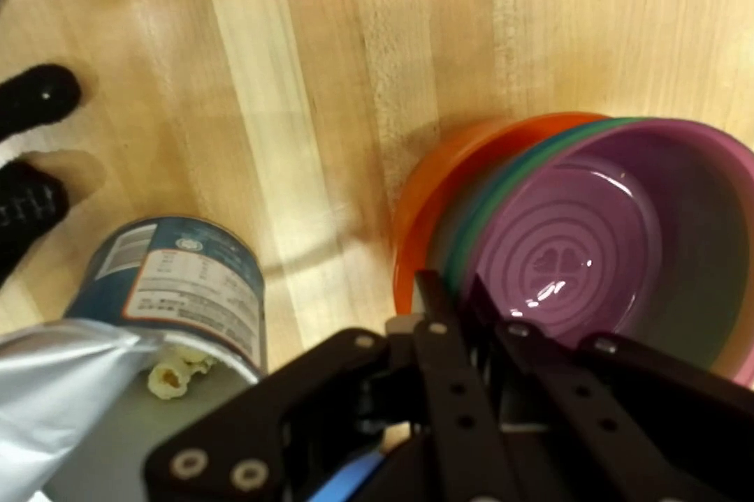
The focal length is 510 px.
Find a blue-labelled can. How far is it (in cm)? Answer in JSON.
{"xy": [172, 277], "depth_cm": 17.3}
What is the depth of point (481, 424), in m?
0.086
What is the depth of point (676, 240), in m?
0.191
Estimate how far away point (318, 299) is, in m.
0.245
